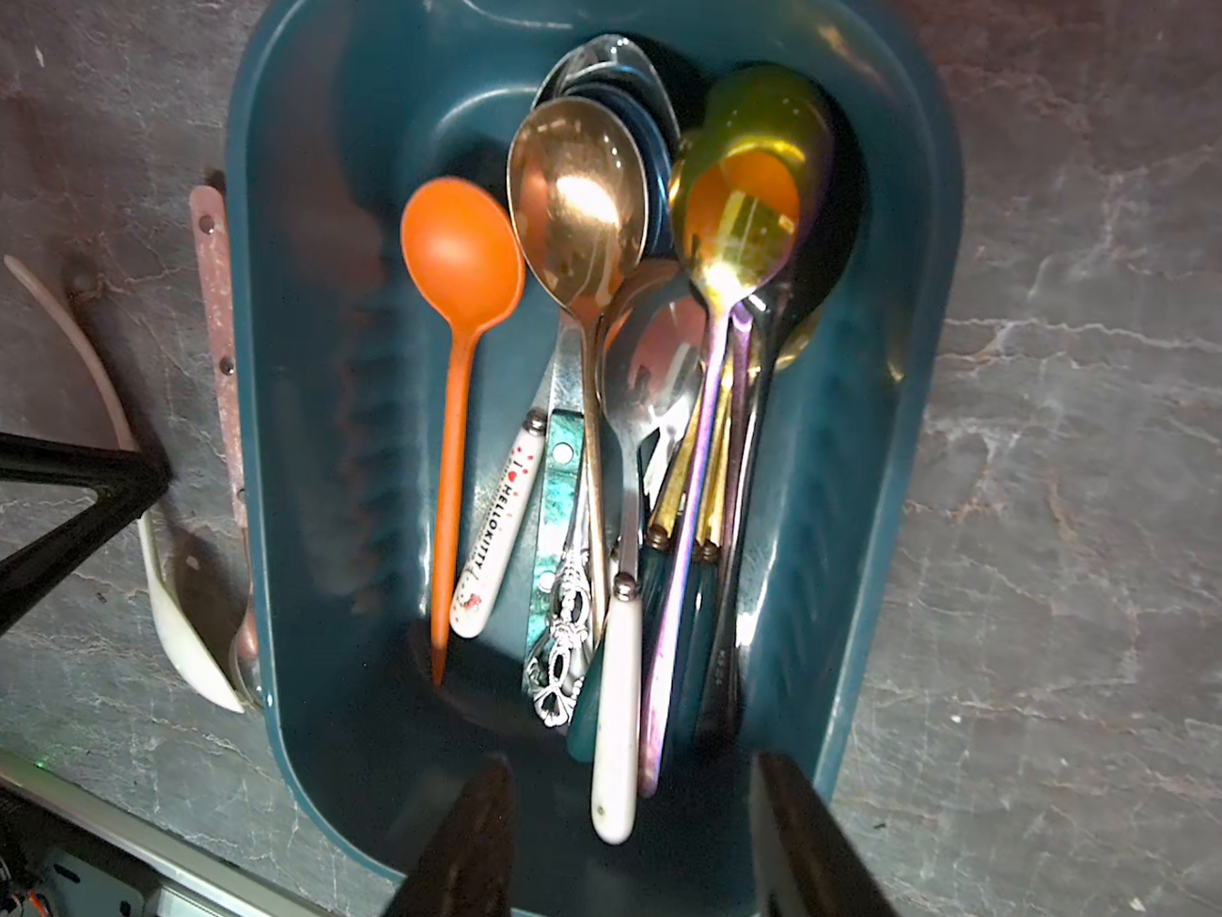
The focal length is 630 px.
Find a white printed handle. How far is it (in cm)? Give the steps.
Position in the image: (483, 575)
Endpoints: (460, 636), (539, 411)
Size in the image = √((539 − 460)² + (636 − 411)²) = 238 px
True size ≈ 8.6 cm
Depth = focal length × true size / size in the image = 630 × 8.6 / 238 = 22.8 cm
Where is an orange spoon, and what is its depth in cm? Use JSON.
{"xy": [458, 242], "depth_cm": 19.1}
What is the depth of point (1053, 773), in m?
0.223
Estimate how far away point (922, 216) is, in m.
0.128
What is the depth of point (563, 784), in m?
0.229
